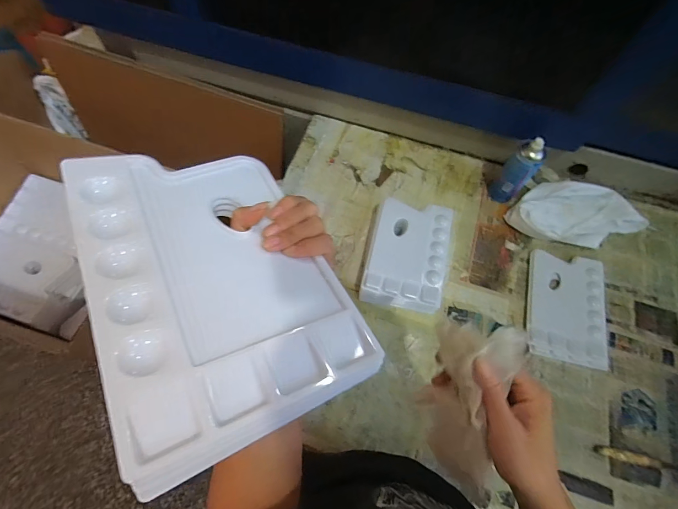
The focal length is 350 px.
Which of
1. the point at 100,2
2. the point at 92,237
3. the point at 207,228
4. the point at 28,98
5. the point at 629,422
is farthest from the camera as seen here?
the point at 28,98

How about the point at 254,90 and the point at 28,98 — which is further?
the point at 28,98

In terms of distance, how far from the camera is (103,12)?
857 millimetres

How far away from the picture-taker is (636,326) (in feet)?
2.441

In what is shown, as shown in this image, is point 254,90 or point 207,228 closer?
point 207,228

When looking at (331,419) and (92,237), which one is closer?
(92,237)

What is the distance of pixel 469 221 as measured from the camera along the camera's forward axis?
848mm

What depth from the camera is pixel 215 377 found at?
205mm

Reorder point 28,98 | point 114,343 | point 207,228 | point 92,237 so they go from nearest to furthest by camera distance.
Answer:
point 114,343 < point 92,237 < point 207,228 < point 28,98

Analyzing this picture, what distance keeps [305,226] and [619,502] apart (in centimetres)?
77.1

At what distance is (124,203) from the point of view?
0.849 feet

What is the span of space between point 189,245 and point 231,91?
92.0cm

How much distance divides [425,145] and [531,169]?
0.290m

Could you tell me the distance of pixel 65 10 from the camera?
86.4 cm

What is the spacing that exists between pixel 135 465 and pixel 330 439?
0.557m

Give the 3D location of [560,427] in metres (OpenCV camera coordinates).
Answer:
(0.421, 0.328, 0.660)

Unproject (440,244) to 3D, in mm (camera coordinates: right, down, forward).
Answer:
(214, -22, 741)

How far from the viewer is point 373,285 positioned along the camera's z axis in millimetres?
697

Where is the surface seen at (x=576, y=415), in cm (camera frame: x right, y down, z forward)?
(46.0, 31.2, 67.3)

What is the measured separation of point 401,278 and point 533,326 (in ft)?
0.979

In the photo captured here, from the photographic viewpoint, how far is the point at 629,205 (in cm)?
85.3

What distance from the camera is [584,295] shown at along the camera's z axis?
2.504 feet

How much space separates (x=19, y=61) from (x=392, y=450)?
68.60 inches
